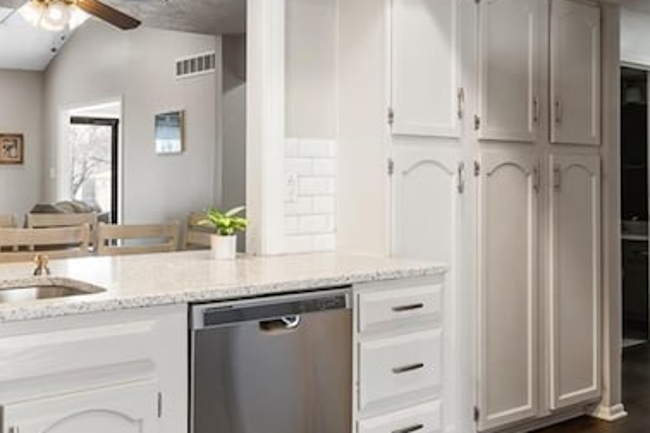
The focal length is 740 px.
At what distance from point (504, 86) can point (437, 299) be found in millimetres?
1166

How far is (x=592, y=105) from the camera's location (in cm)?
382

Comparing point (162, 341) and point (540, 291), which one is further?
point (540, 291)

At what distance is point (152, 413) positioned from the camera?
2045 mm

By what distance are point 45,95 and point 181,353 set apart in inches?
327

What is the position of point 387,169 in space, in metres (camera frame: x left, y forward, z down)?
(-0.25, 3.01, -0.19)

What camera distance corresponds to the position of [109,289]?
6.96 ft

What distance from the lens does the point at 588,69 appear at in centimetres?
380

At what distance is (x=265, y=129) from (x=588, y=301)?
76.7 inches

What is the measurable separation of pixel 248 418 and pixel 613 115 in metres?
2.64

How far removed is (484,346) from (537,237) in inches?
23.9

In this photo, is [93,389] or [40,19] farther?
[40,19]

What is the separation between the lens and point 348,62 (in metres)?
3.12

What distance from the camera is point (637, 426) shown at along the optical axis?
3.80 m

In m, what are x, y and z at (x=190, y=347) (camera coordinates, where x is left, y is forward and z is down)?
(0.39, 2.12, 0.37)

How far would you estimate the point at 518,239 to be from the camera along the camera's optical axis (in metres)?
3.50

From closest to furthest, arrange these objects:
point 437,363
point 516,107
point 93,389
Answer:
point 93,389 → point 437,363 → point 516,107

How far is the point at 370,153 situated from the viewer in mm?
3057

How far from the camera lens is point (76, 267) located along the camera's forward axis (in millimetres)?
2667

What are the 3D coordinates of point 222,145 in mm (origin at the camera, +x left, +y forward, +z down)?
(786, 5652, -548)

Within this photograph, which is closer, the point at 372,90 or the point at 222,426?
the point at 222,426

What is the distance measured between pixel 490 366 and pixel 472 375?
12cm

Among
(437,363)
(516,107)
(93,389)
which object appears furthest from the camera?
(516,107)
